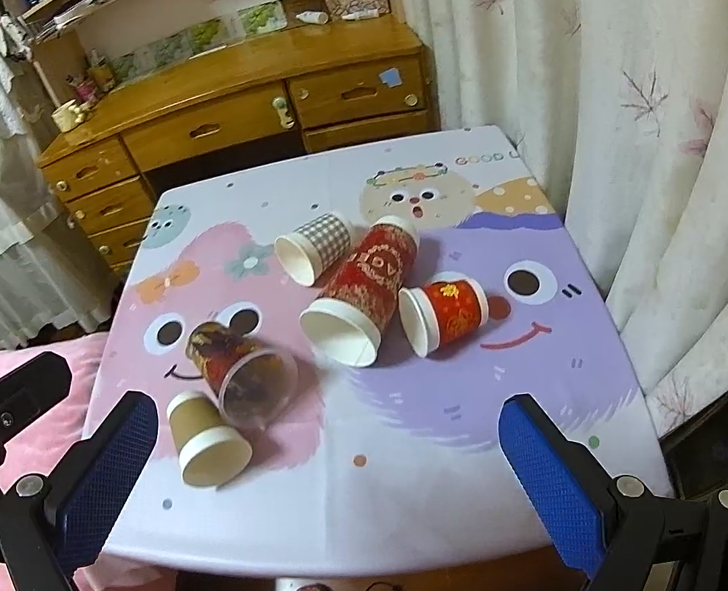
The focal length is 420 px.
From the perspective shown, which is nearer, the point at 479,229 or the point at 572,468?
the point at 572,468

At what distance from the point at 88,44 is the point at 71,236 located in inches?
35.37

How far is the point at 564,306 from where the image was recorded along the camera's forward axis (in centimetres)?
47.0

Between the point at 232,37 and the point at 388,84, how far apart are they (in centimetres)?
86.7

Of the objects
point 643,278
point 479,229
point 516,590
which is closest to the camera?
point 643,278

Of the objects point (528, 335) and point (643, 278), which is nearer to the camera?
point (643, 278)

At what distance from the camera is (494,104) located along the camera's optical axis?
0.72 meters

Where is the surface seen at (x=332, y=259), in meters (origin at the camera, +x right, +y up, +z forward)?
(-0.041, 0.048, 0.548)

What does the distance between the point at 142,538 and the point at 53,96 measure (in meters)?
1.63

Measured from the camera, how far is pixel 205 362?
424mm

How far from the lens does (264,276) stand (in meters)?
0.59

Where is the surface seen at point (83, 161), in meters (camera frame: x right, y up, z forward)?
(-0.932, 0.449, 1.102)

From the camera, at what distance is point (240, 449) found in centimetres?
38.8

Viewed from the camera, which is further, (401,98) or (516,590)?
(401,98)

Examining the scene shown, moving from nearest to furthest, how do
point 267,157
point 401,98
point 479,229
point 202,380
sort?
point 202,380, point 479,229, point 401,98, point 267,157

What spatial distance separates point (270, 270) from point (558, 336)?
15.90 inches

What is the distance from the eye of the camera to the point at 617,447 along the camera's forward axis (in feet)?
1.15

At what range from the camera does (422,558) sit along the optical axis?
12.88 inches

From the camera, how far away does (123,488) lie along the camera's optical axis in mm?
85

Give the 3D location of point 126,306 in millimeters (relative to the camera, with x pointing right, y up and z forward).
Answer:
(-391, -21, 606)

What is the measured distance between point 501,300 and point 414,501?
26.0cm

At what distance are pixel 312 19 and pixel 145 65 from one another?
78.7 centimetres

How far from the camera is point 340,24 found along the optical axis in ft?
4.13
